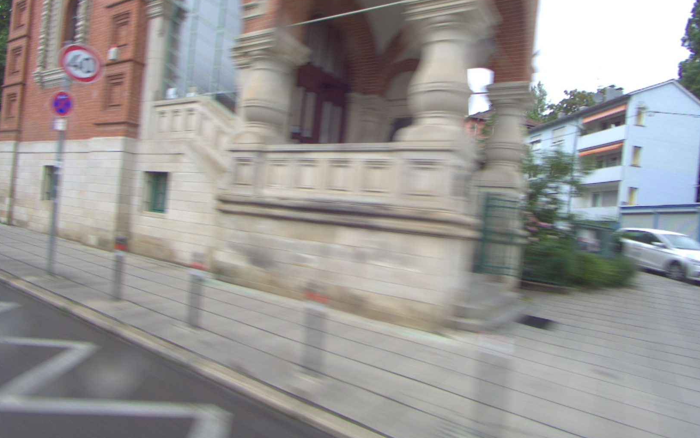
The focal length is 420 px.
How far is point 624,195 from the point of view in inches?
1134

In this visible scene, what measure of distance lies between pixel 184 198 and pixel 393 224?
212 inches

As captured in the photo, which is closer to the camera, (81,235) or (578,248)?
(578,248)

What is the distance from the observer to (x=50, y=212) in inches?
488

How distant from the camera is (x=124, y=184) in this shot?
10.3 m

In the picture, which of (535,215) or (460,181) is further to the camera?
(535,215)

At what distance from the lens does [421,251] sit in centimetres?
576

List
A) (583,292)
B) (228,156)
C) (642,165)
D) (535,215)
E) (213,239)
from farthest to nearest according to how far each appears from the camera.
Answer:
(642,165) → (535,215) → (583,292) → (213,239) → (228,156)

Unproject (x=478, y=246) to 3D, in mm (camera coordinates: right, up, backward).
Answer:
(2551, -532, -8308)

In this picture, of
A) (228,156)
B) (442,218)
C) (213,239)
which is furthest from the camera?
(213,239)

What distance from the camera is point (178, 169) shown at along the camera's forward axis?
9463 millimetres

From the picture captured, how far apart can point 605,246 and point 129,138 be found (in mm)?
12013

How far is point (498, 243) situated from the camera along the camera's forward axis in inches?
342

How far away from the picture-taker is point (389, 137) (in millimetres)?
11422

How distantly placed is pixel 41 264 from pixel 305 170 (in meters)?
5.30

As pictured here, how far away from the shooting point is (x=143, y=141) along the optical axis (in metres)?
10.4

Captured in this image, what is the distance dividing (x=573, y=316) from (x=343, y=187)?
4874 millimetres

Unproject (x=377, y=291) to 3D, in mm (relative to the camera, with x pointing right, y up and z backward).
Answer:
(398, -1012, -6114)

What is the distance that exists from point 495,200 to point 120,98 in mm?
9141

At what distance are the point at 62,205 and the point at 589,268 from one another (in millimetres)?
13863

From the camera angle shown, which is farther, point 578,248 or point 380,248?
point 578,248

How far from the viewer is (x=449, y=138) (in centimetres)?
567

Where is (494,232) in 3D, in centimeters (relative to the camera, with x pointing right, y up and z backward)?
(301, -27, -870)
